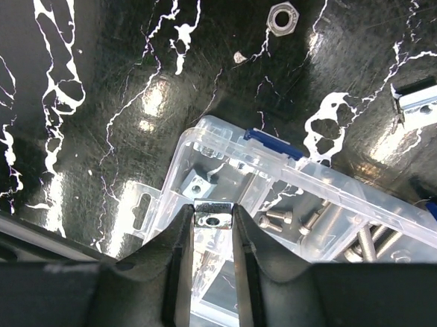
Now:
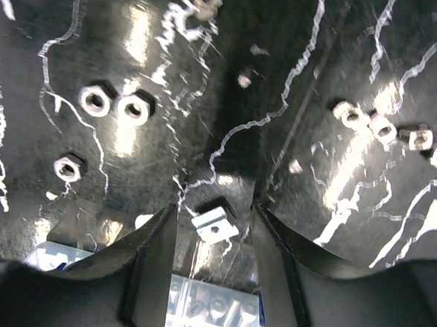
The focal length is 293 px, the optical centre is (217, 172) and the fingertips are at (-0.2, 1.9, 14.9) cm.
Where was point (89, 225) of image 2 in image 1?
[266, 100]
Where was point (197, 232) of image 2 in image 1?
[402, 113]
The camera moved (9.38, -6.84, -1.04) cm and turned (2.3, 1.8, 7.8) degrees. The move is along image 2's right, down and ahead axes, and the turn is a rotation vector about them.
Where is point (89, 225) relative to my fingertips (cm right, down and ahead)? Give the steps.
Same point in image 1: (266, 100)
Lens distortion: small
With the camera's turn undone = (266, 100) rotated by (-2.3, -1.8, -7.8) degrees = (247, 107)
Disparity in x = 247 - 89 = 158 px
Pixels from centre = 247 - 217 = 30 px
Depth = (focal length · move right - pixels from centre · move ahead) / disparity = (293 · 9.38 - 30 · (-1.04)) / 158 = (2748.34 - (-31.2)) / 158 = 2779.54 / 158 = 17.6 cm
Right of the camera = (x - centre x) · depth / focal length = (89 - 217) · 17.6 / 293 = -7.7 cm
Down from the camera = (y - centre y) · depth / focal length = (225 - 172) · 17.6 / 293 = 3.2 cm
From the fingertips = (right, down, depth) - fingertips = (-7.7, 3.2, 17.6) - (-0.2, 1.9, 14.9) = (-7.5, 1.3, 2.7) cm
Is that point where the fingertips would close? no
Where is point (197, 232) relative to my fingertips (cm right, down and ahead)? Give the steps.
Same point in image 1: (402, 113)
Lens distortion: small
With the camera's turn undone = (402, 113) rotated by (-2.3, -1.8, -7.8) degrees = (379, 103)
Disparity in x = 379 - 197 = 182 px
Pixels from centre = 379 - 217 = 162 px
Depth = (focal length · move right - pixels from centre · move ahead) / disparity = (293 · 9.38 - 162 · (-1.04)) / 182 = (2748.34 - (-168.48)) / 182 = 2916.82 / 182 = 16.0 cm
Right of the camera = (x - centre x) · depth / focal length = (197 - 217) · 16.0 / 293 = -1.1 cm
Down from the camera = (y - centre y) · depth / focal length = (232 - 172) · 16.0 / 293 = 3.3 cm
From the fingertips = (right, down, depth) - fingertips = (-1.1, 3.3, 16.0) - (-0.2, 1.9, 14.9) = (-0.9, 1.4, 1.1) cm
Is that point where the fingertips would close? maybe
